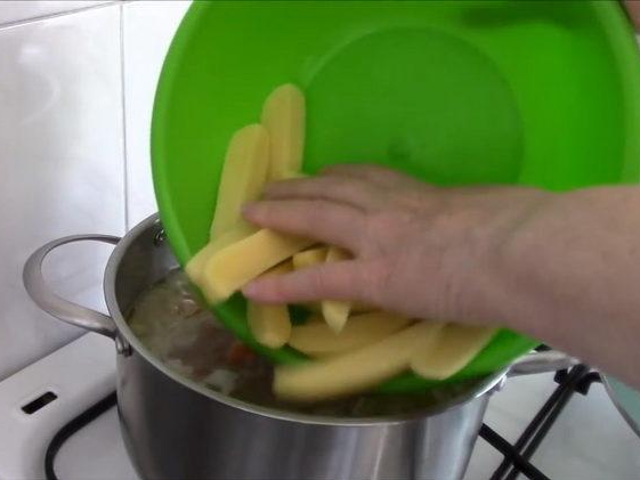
**The cut potato @ x=354, y=366 — how wide is it in reality? Give it in inches. Round it.**
1 inch

**Let me know the length of the cut potato @ x=354, y=366. Give it in inches. Round it.**
4 inches

**Check the length of the pot rim. Give it in inches. Round it.**
9 inches

